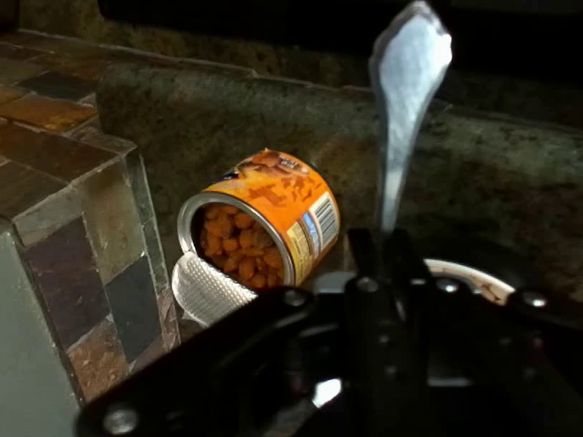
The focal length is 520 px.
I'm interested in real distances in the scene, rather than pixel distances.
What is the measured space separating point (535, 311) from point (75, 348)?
0.374 metres

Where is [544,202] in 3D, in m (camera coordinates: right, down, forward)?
(0.127, -0.008, 0.265)

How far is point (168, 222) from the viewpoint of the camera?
439 millimetres

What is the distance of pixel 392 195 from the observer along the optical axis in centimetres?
15.5

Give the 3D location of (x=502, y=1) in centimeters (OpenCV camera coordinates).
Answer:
(14.4, -15.0, 36.1)

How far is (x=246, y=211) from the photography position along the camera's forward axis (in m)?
0.288

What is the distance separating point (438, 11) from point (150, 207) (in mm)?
272

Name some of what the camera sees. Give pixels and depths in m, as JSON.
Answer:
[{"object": "silver spoon", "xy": [414, 59], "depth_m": 0.138}]

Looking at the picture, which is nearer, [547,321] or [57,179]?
[547,321]

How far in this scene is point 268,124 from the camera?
0.331m

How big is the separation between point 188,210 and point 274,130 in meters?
0.074

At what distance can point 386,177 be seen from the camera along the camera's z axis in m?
0.152

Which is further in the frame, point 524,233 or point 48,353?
point 48,353

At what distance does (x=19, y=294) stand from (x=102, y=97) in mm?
161

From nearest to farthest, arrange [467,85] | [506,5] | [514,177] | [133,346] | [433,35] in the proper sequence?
[433,35] → [514,177] → [506,5] → [467,85] → [133,346]

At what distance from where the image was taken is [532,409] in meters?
0.079

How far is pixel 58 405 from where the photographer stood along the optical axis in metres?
0.409

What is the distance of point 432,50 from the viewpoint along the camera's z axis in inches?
5.39
